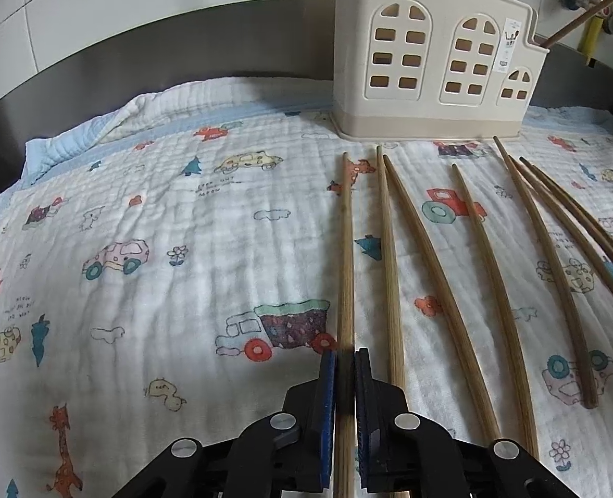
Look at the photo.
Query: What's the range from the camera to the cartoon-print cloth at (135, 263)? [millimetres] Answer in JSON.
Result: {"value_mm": 170}
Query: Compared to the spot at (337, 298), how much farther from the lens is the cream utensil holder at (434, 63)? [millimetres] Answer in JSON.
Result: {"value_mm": 50}
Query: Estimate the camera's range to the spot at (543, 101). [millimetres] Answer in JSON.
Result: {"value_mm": 353}
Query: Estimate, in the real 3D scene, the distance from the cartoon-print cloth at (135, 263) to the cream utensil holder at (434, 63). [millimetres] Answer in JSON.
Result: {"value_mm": 244}
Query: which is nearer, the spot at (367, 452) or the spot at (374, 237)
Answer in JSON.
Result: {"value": "spot at (367, 452)"}
